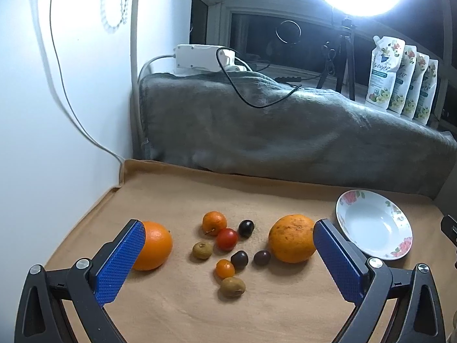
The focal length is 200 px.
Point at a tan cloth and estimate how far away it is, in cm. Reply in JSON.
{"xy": [169, 311], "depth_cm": 18.0}
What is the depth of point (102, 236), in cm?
25.8
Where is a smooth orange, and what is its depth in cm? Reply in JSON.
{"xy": [156, 249], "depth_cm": 22.0}
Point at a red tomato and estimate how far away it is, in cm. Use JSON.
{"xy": [227, 239], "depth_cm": 26.5}
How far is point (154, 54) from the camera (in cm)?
39.5
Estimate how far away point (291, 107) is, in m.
0.328
